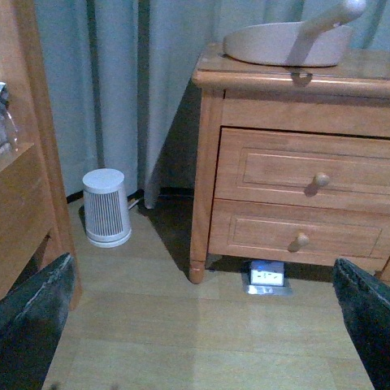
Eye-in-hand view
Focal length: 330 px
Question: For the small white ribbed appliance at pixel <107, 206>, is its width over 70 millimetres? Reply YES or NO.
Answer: YES

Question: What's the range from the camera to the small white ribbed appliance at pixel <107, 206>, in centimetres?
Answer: 86.2 centimetres

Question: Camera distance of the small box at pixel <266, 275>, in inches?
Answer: 31.0 inches

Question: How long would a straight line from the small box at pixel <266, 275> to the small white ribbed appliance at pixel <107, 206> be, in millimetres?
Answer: 441 millimetres

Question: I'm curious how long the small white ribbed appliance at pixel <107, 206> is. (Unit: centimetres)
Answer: 22.2 centimetres

